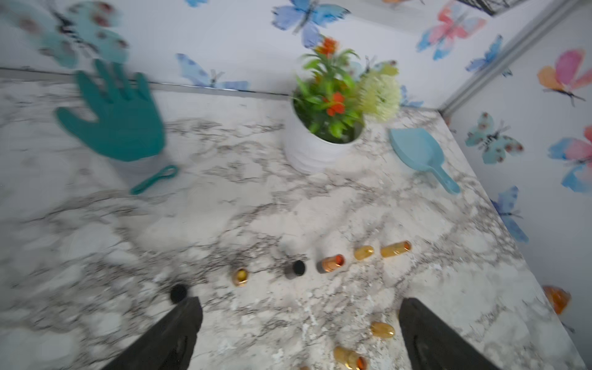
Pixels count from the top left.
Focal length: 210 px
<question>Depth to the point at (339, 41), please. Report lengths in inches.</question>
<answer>16.7 in</answer>
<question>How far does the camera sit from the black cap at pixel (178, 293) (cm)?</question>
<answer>26.0 cm</answer>
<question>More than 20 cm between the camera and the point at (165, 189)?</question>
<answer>yes</answer>
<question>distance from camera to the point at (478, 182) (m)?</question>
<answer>0.574 m</answer>
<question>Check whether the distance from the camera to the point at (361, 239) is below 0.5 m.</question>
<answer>yes</answer>
